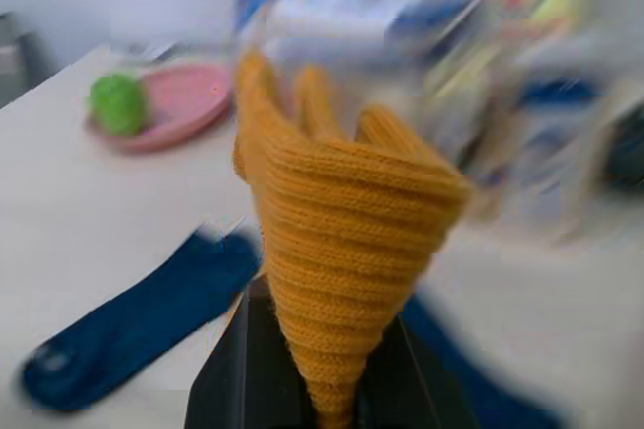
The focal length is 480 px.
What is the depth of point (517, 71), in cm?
29.1
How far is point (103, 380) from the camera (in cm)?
32.6
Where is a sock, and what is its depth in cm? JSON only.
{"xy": [77, 368], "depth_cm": 33.5}
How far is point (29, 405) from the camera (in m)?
0.328
